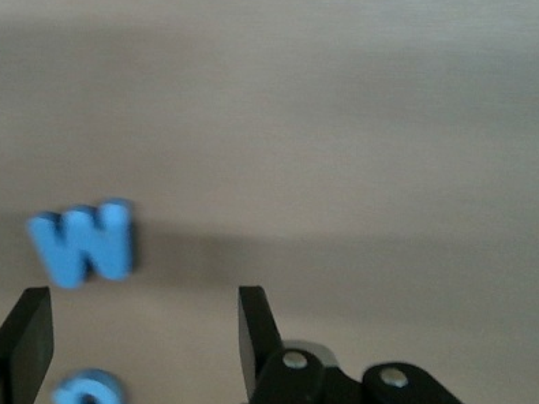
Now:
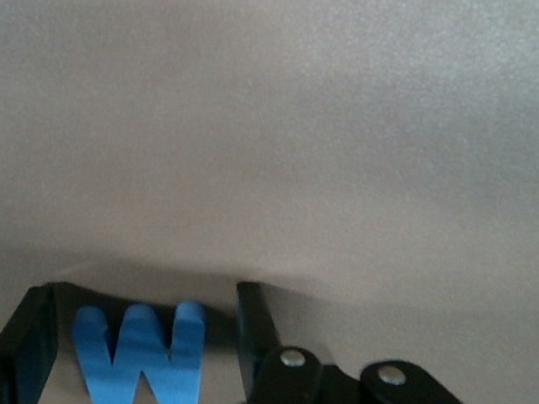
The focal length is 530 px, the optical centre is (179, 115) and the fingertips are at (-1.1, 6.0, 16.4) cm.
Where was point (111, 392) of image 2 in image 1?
[63, 262]
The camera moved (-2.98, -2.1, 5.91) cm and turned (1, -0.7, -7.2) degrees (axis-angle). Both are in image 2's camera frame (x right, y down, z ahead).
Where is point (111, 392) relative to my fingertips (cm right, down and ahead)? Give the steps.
Match in image 1: (63, 262)
Lens distortion: small
Without the rotation = (63, 262) rotated by (-1, 0.7, 7.2) degrees = (51, 256)
Shift in y = 256 − 392 = -136 px
Pixels from centre = 256 − 115 = 141 px
Depth = (focal length × move down − pixels from centre × move ahead) / shift = (530 × (-2.1) − 141 × 5.91) / (-136) = (-1113 − 833.31) / (-136) = -1946.31 / (-136) = 14.3 cm
Right of the camera = (x − centre x) × depth / focal length = (111 − 179) × 14.3 / 530 = -1.8 cm
Down from the camera = (y − centre y) × depth / focal length = (392 − 115) × 14.3 / 530 = 7.5 cm
From the fingertips = (right, down, depth) − fingertips = (-1.8, 7.5, 14.3) − (-1.1, 6.0, 16.4) = (-0.7, 1.5, -2.1) cm
Between the fingers? maybe
